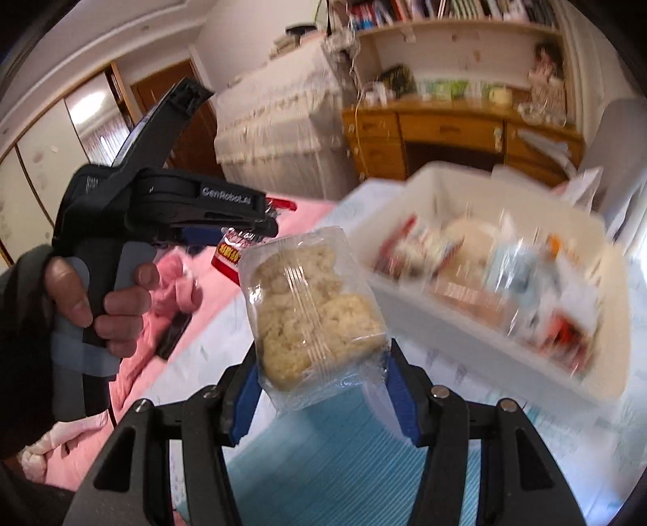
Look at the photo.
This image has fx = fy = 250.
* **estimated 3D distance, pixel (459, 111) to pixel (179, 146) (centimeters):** 309.8
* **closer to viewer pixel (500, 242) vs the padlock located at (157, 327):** Not in this picture.
